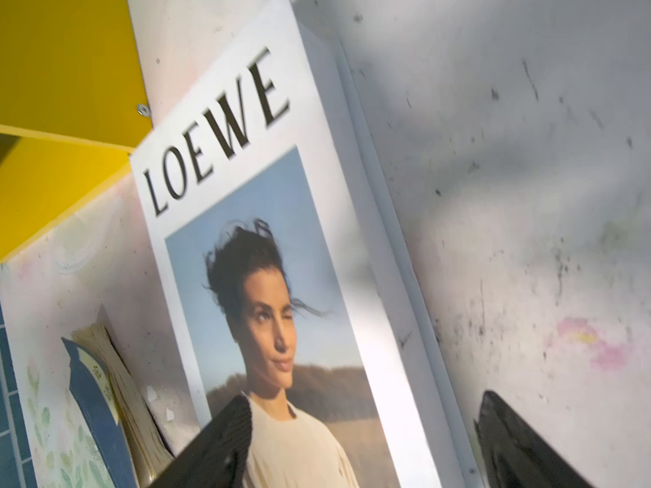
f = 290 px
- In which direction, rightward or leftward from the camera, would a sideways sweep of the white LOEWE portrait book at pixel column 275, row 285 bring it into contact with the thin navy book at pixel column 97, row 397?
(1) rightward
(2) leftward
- 2
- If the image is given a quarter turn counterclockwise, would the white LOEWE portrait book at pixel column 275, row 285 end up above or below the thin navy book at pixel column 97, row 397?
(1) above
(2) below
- 1
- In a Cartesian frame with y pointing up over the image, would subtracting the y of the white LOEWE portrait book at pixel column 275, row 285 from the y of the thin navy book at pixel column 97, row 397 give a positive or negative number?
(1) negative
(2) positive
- 1
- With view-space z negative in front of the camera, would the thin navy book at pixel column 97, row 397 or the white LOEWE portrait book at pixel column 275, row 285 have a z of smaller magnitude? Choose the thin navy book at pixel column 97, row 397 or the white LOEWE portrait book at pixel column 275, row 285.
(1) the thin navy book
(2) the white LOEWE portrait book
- 2
